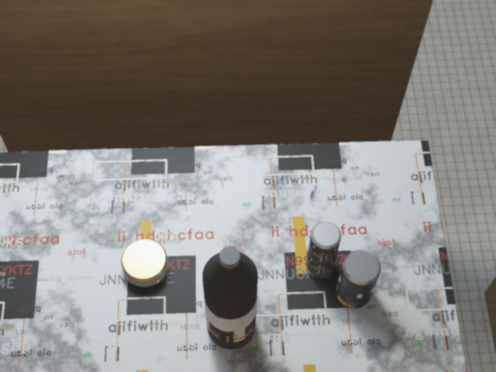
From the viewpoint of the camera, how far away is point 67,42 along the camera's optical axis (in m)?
1.747

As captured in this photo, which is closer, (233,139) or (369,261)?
(369,261)

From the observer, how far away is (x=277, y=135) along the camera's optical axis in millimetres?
2096

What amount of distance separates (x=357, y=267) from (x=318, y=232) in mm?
90

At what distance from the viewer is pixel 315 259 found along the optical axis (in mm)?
1496

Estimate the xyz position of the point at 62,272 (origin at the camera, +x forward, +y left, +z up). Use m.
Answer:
(1.561, 0.346, -0.161)

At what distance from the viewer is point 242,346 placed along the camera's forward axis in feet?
4.885

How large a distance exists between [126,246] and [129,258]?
0.054 meters

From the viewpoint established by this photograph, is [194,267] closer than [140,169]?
Yes

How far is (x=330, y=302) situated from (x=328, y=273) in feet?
0.177

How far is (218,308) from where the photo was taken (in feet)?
4.339

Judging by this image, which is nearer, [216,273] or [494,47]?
[216,273]

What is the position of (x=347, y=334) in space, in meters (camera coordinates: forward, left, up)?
(1.508, -0.179, -0.267)

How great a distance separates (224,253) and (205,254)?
13.49 inches

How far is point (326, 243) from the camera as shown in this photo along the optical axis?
1.447m

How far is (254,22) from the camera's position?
1.716m

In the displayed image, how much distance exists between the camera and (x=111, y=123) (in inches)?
79.58

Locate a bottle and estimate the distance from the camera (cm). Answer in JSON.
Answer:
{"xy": [230, 297], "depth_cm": 128.4}
